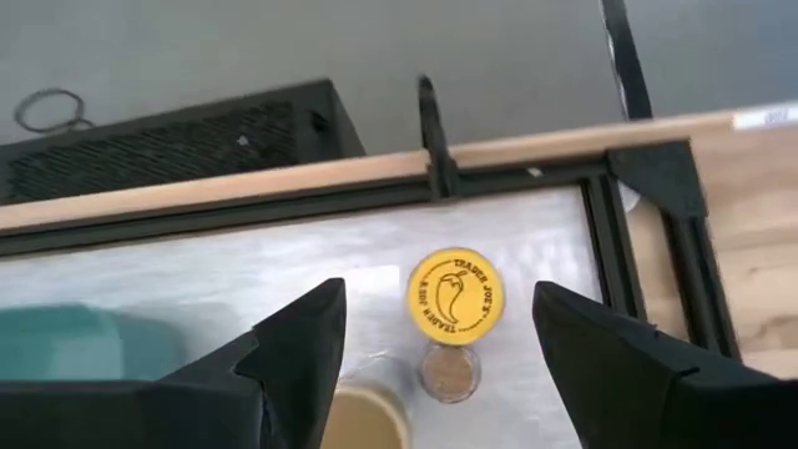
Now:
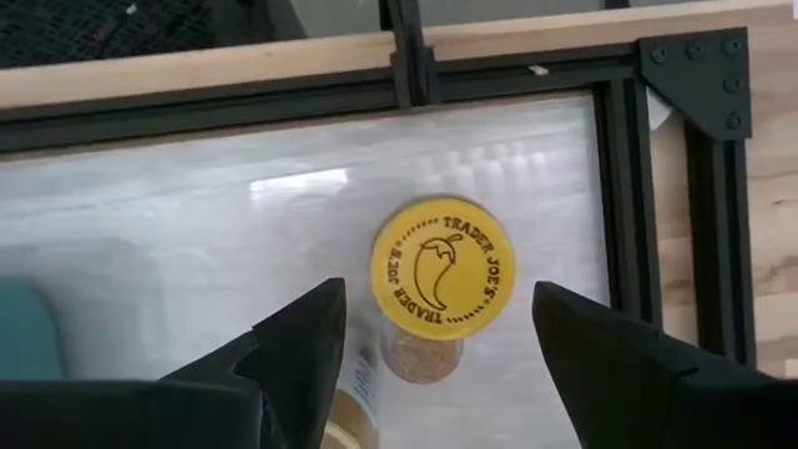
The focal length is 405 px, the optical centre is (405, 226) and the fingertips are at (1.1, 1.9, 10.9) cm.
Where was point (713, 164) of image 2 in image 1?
[683, 237]
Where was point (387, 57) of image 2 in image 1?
[423, 167]
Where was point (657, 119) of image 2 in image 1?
[630, 203]
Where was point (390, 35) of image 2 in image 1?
[426, 152]
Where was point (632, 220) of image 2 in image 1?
[622, 282]
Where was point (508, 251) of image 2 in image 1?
[497, 281]
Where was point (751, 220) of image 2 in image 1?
[725, 281]
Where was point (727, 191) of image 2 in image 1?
[697, 257]
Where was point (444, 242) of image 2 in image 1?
[455, 276]
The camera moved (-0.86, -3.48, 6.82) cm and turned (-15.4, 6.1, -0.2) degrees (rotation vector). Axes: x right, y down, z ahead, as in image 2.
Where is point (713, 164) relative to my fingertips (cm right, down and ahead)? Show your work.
In image 1: (683, 237)
Lens distortion: small
Without the rotation = (683, 237) rotated by (15.4, -6.1, 0.2) degrees = (630, 130)
Shift in x = 630 - 713 = -83 px
Pixels from centre = 630 - 405 = 225 px
Depth = (focal length * move right - pixels from centre * move ahead) / shift = (405 * (-0.86) - 225 * 6.82) / (-83) = (-348.3 - 1534.5) / (-83) = -1882.8 / (-83) = 22.7 cm
Right of the camera ≈ 17.5 cm
Down from the camera ≈ -3.5 cm
Offset = (right, down, depth) - fingertips = (17.5, -3.5, 22.7) - (1.1, 1.9, 10.9) = (16.4, -5.4, 11.8) cm
If I closed now, would that point be between the fingertips? no
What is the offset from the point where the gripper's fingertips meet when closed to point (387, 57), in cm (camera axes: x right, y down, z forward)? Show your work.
In image 1: (423, 167)
Lens distortion: small
Without the rotation = (423, 167) rotated by (15.4, -6.1, 0.2) degrees = (380, 48)
Shift in y = 48 - 57 = -9 px, too small to triangulate
Depth by eye ≈ 22.4 cm
Right of the camera = (x - centre x) * depth / focal length = (387 - 405) * 22.4 / 405 = -1.0 cm
Down from the camera = (y - centre y) * depth / focal length = (57 - 226) * 22.4 / 405 = -9.3 cm
Offset = (right, down, depth) - fingertips = (-1.0, -9.3, 22.4) - (1.1, 1.9, 10.9) = (-2.1, -11.2, 11.5) cm
If I closed now, would that point be between the fingertips? no
